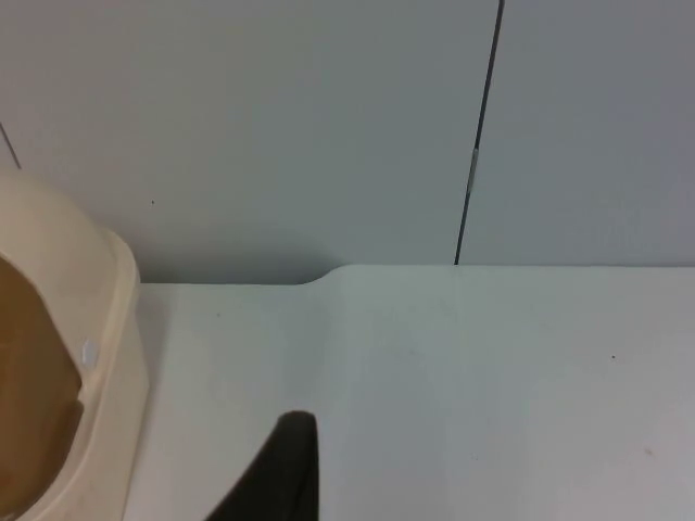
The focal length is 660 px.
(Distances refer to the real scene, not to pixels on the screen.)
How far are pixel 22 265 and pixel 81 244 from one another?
61 millimetres

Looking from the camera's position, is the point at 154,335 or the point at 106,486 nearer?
the point at 106,486

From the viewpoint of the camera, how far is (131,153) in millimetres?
571

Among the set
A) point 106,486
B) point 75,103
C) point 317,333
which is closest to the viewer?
point 106,486

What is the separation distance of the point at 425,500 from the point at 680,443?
214 millimetres

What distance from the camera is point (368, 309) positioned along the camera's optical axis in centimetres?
64.0

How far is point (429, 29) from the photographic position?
47.4 centimetres

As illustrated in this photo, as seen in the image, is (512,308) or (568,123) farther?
(512,308)

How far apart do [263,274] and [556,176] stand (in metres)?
0.306

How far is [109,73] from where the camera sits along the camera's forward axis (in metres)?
0.509

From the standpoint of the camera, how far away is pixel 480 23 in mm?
469

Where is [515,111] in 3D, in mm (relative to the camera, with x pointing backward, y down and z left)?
(-527, -134, -134)

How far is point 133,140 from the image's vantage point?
1.835 ft

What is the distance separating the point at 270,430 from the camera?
54.9 cm

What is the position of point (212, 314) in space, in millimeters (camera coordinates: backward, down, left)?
(-639, 34, 129)

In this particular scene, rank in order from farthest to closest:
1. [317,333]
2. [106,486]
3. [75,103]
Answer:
[317,333]
[75,103]
[106,486]

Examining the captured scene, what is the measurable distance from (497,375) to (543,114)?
22.4 cm

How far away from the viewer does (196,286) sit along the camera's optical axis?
665mm

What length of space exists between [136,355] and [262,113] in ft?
0.713

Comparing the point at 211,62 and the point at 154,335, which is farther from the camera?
the point at 154,335

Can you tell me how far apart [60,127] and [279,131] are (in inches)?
7.11

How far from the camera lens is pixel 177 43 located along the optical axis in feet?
1.598

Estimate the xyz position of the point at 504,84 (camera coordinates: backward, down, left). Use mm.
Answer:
(-508, -149, -120)
